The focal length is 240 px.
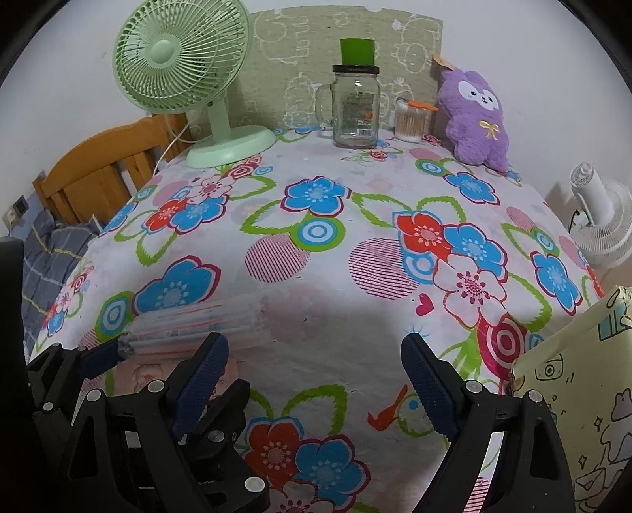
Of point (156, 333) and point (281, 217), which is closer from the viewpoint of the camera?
point (156, 333)

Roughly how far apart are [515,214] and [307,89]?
1.411 feet

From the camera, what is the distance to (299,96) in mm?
404

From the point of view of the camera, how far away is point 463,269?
17.6cm

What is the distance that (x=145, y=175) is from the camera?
1.667ft

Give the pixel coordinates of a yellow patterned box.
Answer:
[572,395]

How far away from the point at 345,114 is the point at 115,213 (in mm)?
781

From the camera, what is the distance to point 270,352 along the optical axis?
0.467 feet

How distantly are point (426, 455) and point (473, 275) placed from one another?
143 mm

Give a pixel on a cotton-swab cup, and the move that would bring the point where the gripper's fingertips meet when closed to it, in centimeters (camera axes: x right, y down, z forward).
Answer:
(410, 122), offset (17.2, -30.1, 22.4)

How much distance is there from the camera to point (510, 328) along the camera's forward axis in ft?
0.45

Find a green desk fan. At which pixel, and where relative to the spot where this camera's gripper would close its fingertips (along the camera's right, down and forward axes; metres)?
(186, 79), offset (-0.166, -0.283, 0.078)

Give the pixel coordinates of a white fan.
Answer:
(601, 225)

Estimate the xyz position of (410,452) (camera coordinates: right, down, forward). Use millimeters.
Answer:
(51, 97, 96)

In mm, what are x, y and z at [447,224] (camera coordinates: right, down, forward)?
(134, -46, 216)

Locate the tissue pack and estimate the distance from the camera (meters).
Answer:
[189,319], 0.138 meters

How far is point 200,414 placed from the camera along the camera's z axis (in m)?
0.07

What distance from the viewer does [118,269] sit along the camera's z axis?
0.20 metres

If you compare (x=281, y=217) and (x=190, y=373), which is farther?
(x=281, y=217)

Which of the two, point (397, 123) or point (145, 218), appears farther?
point (397, 123)

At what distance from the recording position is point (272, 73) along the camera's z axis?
0.36m

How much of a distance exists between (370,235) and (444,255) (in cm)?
6.8

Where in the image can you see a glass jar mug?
[355, 110]
